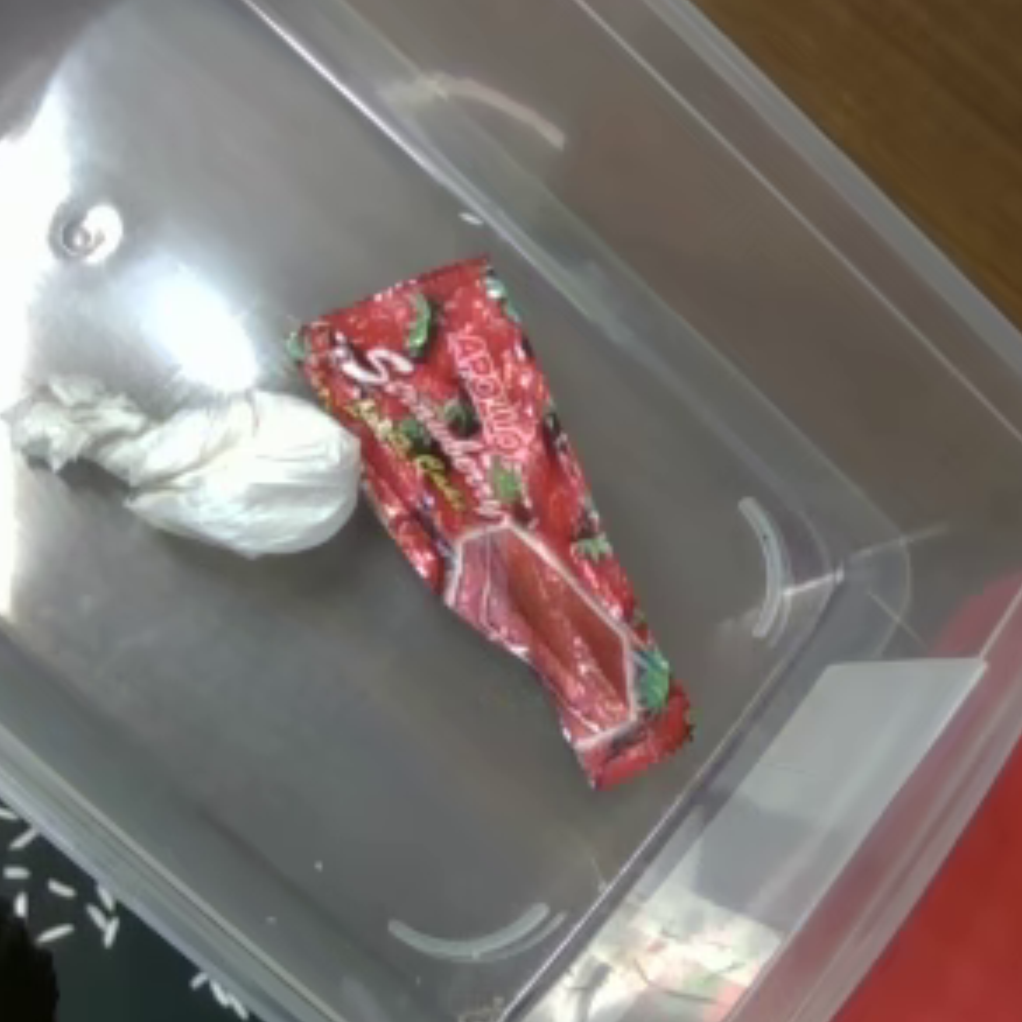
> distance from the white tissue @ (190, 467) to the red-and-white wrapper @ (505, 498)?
around 7.5 centimetres
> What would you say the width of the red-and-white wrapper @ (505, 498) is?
around 4.5 centimetres
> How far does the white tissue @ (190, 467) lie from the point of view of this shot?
around 24.7 centimetres
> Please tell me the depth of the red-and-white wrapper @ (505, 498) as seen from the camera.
around 28.4 centimetres
